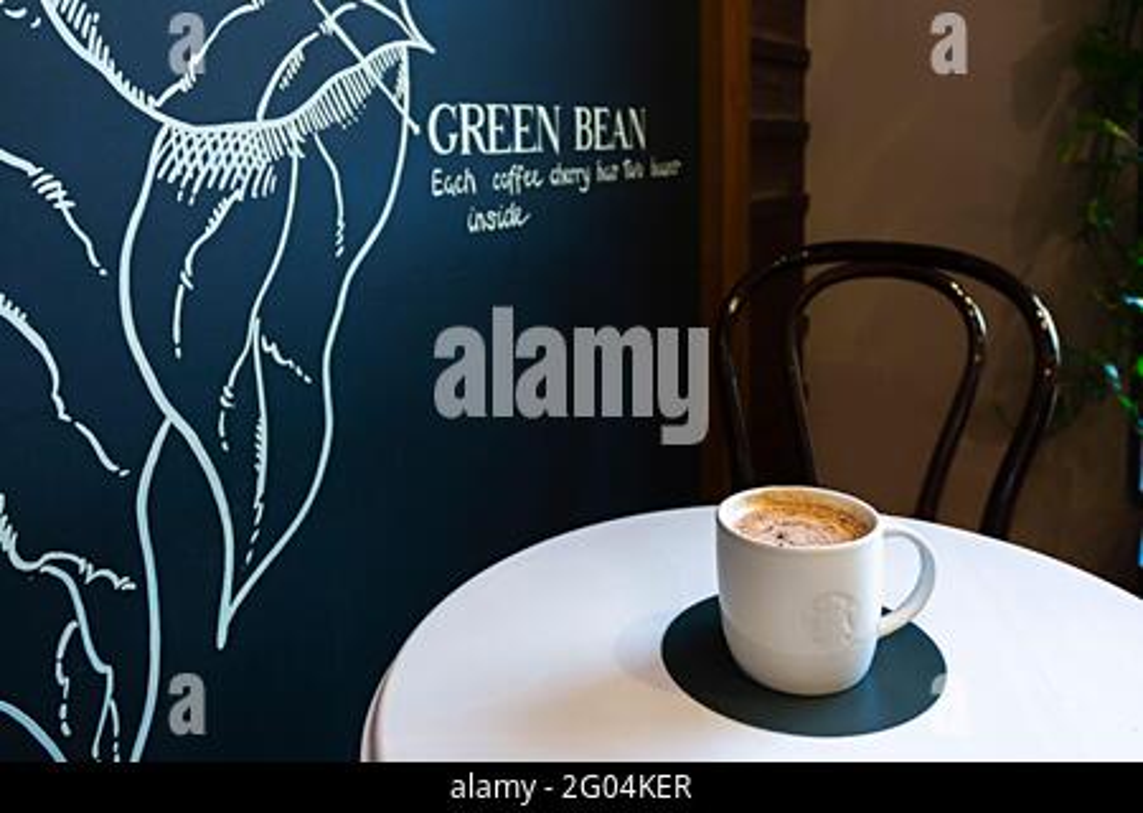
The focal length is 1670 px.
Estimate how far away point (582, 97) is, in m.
1.729
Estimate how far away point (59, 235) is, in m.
1.161
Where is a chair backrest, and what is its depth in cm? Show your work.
Location: (971, 316)
Endpoints: (720, 313), (1055, 397)
Size in the image = sqrt((1055 - 720)**2 + (397 - 313)**2) = 345 px
True size ~ 31.0 cm
Depth = focal length * true size / size in the image = 1670 * 31.0 / 345 = 150.1 cm
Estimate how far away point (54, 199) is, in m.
1.155
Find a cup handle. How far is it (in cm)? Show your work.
Location: (918, 590)
Endpoints: (900, 628), (918, 534)
Size in the image = sqrt((918 - 900)**2 + (628 - 534)**2) = 96 px
True size ~ 5.6 cm
Depth = focal length * true size / size in the image = 1670 * 5.6 / 96 = 97.4 cm
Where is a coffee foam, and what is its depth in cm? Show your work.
Location: (798, 522)
Endpoints: (735, 519), (872, 529)
Size in the image = sqrt((872 - 735)**2 + (529 - 519)**2) = 137 px
True size ~ 8.1 cm
Depth = focal length * true size / size in the image = 1670 * 8.1 / 137 = 98.7 cm
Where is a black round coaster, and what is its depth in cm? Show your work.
Location: (801, 715)
Endpoints: (666, 666), (938, 697)
Size in the image = sqrt((938 - 666)**2 + (697 - 666)**2) = 274 px
True size ~ 15.8 cm
Depth = focal length * true size / size in the image = 1670 * 15.8 / 274 = 96.3 cm
